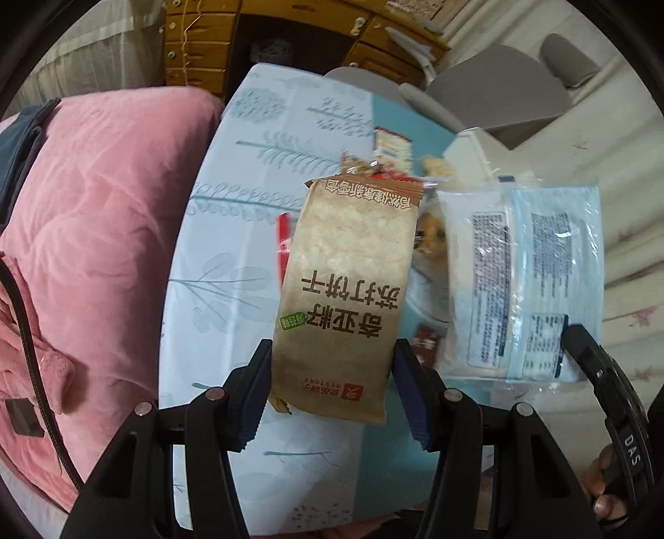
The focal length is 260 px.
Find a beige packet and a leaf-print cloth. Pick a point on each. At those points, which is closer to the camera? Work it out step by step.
Beige packet: at (351, 248), depth ≈ 11.3 cm
Leaf-print cloth: at (310, 472), depth ≈ 20.2 cm
Comparison: 11.3 < 20.2
Closer to the camera: beige packet
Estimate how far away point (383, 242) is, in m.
0.113
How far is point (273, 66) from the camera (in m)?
0.312
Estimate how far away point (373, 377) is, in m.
0.106
